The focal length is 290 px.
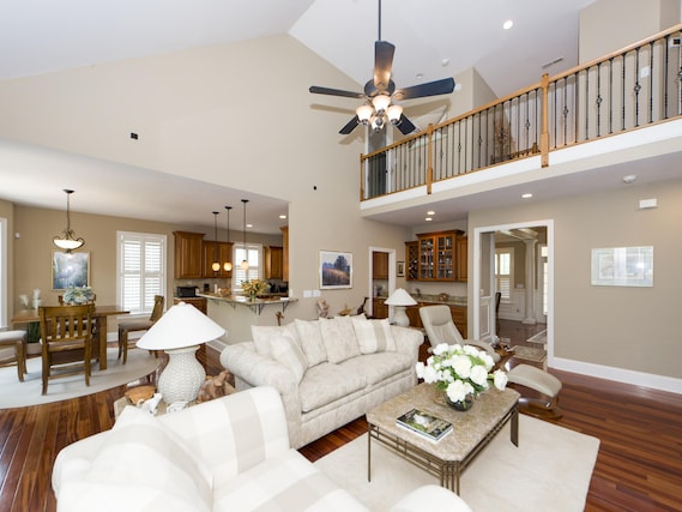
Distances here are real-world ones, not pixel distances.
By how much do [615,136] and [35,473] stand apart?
20.1ft

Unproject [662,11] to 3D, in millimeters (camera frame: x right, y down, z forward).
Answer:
(4196, -3192, 3760)

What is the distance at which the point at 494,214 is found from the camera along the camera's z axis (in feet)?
17.4

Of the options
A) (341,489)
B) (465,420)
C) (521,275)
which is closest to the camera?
(341,489)

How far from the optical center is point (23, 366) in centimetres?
398

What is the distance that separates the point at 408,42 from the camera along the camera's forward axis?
5.15m

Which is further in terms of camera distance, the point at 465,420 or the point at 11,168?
the point at 11,168

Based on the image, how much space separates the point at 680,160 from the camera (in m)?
3.05

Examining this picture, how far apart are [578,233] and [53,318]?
729 cm

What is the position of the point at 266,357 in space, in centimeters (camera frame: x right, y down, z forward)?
(-66, 91, 264)

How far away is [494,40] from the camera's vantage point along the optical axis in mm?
5019

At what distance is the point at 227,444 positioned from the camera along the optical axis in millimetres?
1535

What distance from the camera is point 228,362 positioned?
2.74 m

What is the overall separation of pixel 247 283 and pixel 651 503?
15.6 ft

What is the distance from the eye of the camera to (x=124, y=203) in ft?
17.8

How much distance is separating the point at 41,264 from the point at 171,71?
487 cm

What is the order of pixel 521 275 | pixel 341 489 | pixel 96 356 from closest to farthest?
pixel 341 489
pixel 96 356
pixel 521 275

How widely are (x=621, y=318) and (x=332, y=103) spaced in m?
5.84

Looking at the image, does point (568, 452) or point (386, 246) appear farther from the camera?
point (386, 246)

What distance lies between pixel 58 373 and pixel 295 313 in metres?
3.43

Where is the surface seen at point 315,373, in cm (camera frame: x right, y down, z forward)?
(-24, 113, 283)

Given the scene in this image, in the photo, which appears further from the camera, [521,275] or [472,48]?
[521,275]

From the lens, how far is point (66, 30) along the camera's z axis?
234 cm
